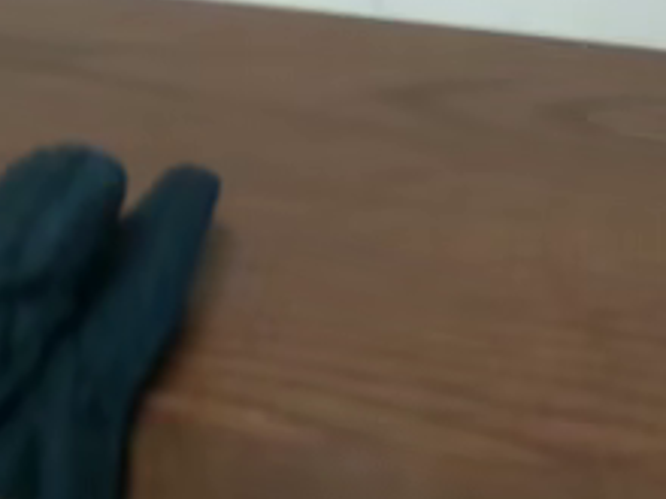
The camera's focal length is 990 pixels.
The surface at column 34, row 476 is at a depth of 11 in.
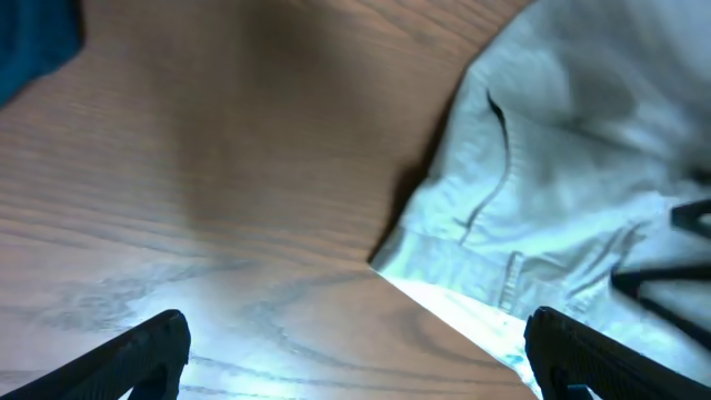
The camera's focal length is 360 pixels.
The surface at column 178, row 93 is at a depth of 9 in.
